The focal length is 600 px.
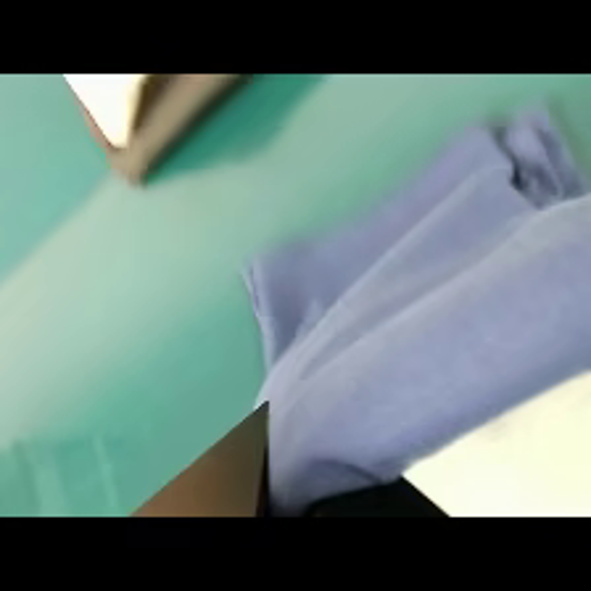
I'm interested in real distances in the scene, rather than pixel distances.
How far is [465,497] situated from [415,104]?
26.2 cm

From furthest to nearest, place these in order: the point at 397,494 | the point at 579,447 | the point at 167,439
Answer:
the point at 167,439 > the point at 579,447 > the point at 397,494

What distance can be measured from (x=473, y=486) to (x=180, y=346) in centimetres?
23.8

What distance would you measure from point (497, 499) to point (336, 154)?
0.840 ft

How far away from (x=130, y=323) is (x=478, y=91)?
31.6cm

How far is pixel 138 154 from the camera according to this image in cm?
50.9

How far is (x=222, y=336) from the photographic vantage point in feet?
1.514

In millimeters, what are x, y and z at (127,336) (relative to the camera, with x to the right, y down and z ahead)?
(-109, 7, 512)

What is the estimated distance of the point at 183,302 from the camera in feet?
1.598

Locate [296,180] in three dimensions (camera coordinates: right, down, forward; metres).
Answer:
(0.030, -0.110, 0.452)

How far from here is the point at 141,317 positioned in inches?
19.98

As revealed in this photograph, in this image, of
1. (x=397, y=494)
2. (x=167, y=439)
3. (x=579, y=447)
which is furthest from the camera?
(x=167, y=439)

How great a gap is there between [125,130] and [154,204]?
64 millimetres

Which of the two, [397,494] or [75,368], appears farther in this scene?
[75,368]

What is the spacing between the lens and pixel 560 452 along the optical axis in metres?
0.346

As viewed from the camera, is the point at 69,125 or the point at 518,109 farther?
the point at 69,125

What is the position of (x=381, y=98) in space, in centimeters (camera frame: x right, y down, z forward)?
(8.9, -16.3, 43.0)

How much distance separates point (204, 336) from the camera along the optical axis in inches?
18.55

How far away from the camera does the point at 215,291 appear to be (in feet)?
1.551

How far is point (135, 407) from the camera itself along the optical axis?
0.495m

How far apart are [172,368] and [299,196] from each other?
0.166 meters

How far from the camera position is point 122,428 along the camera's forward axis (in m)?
0.499

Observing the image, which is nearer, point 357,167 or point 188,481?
point 188,481
